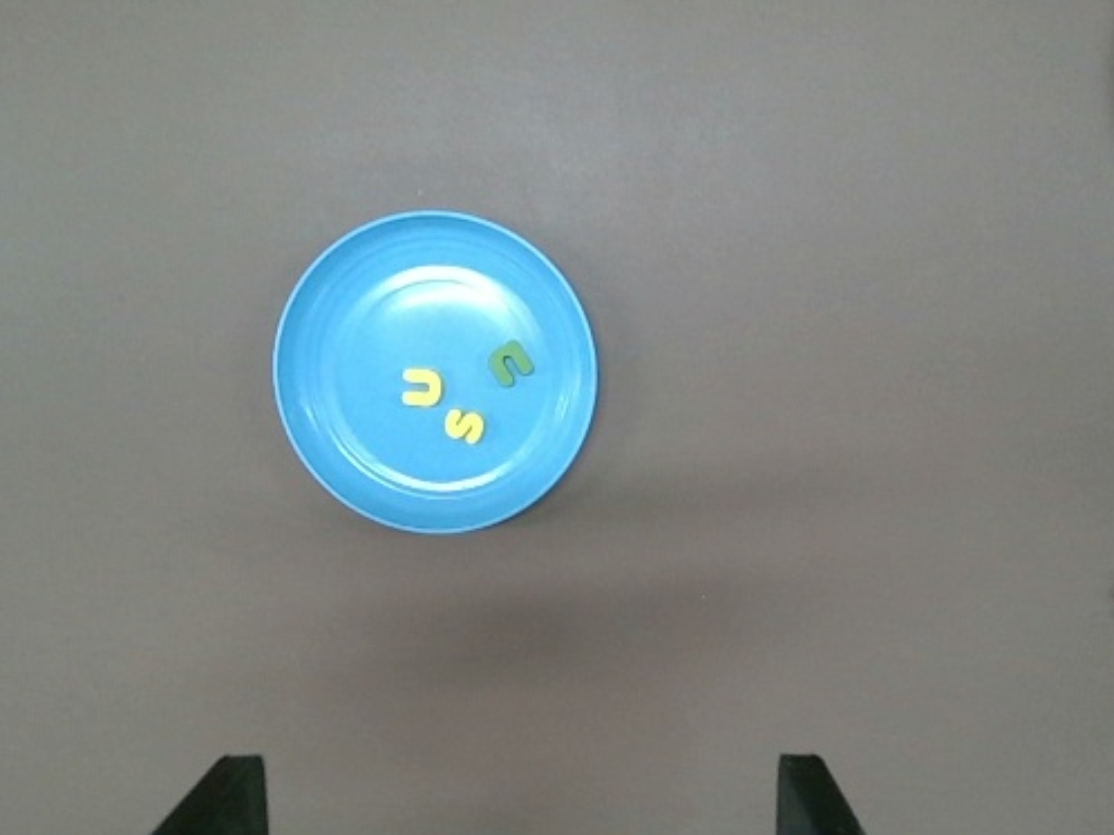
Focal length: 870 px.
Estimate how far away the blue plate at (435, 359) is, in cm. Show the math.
Actual span ≈ 19.7 cm
Edge pixels: (274, 371), (596, 371)
Span in pixels = 596 − 274 = 322 px
Distance = focal length × actual span ÷ span in pixels = 870 × 19.7 ÷ 322 = 53.2 cm
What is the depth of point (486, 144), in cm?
53.2
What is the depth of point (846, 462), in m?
0.569
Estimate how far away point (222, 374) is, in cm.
55.2
